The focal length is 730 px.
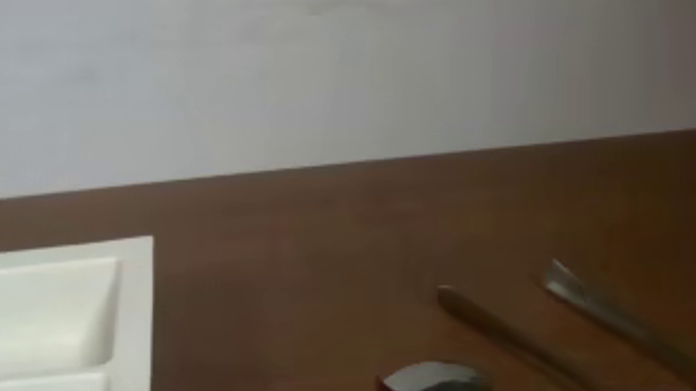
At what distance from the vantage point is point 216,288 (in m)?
0.464

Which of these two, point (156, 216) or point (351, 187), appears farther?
point (351, 187)

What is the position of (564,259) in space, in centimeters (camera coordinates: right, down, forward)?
(13.7, 4.3, 50.0)

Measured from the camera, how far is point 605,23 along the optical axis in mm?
647

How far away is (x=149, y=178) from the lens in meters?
0.617

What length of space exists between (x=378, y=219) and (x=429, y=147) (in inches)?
5.27

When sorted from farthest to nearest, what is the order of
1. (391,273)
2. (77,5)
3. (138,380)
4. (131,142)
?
(131,142) > (77,5) > (391,273) > (138,380)

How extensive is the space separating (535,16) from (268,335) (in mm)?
361

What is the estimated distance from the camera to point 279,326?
0.426 meters

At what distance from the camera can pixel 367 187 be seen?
23.64 inches

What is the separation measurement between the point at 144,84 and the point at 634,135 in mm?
426

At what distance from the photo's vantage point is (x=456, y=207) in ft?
1.866

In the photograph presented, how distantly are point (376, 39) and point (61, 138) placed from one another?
0.269 metres

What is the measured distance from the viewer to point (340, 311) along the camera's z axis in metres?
0.442

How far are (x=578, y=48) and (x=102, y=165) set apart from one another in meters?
0.405

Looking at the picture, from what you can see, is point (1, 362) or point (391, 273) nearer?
point (1, 362)

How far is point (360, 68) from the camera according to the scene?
618mm

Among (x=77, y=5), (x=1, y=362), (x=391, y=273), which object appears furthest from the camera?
(x=77, y=5)

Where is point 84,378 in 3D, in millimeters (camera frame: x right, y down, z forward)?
(-118, 82, 307)

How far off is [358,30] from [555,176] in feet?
0.638

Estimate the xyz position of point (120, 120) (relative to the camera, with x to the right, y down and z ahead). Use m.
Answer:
(-0.188, -0.063, 0.591)

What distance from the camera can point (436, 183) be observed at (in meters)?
0.608

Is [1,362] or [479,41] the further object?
[479,41]
